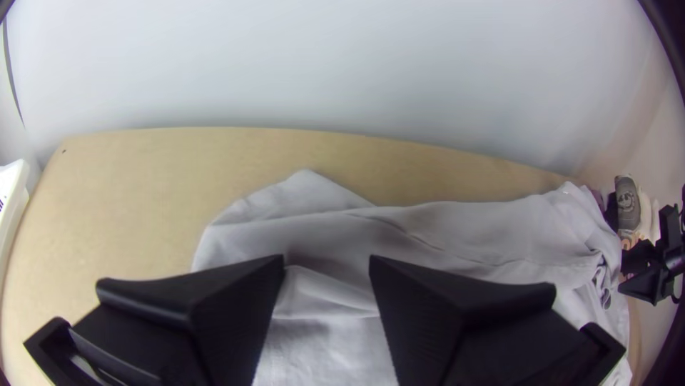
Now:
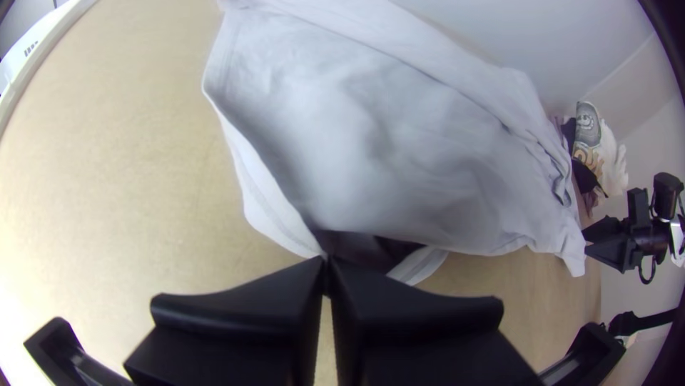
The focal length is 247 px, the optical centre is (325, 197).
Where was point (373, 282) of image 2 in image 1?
on the gripper
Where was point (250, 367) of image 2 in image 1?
on the gripper
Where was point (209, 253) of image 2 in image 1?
out of view
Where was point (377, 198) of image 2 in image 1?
out of view
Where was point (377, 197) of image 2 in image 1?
out of view
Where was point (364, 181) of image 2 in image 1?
out of view
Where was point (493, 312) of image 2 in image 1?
on the gripper
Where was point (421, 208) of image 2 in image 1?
out of view
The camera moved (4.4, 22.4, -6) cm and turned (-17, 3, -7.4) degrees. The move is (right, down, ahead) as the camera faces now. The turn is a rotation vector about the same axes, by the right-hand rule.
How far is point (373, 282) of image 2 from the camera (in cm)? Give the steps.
Match in image 1: it moves with the camera, so can't triangulate
Estimated depth: about 6.6 cm
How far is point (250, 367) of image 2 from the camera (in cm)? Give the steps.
Match in image 1: it moves with the camera, so can't triangulate
Estimated depth: about 3.3 cm
